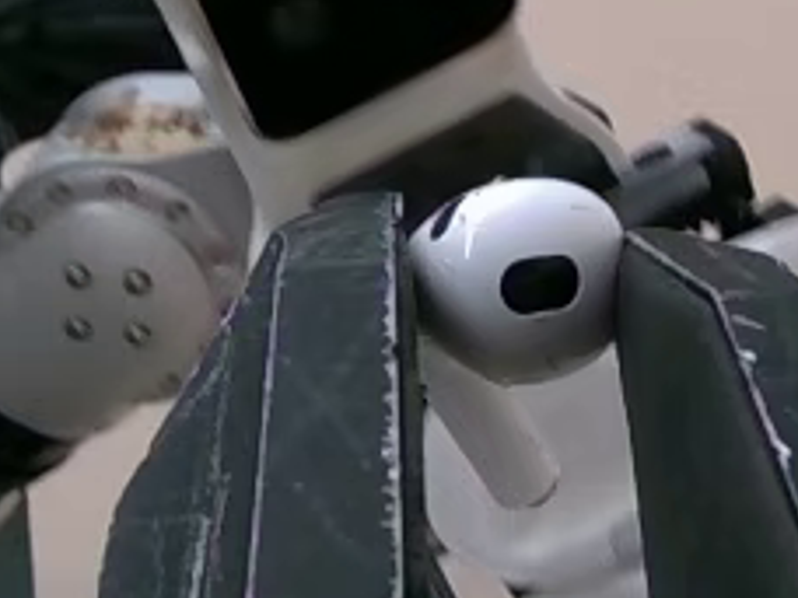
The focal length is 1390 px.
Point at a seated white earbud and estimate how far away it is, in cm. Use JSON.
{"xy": [519, 260], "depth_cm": 9.5}
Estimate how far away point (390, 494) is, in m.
0.064
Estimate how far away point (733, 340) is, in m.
0.077
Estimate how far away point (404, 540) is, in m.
0.062
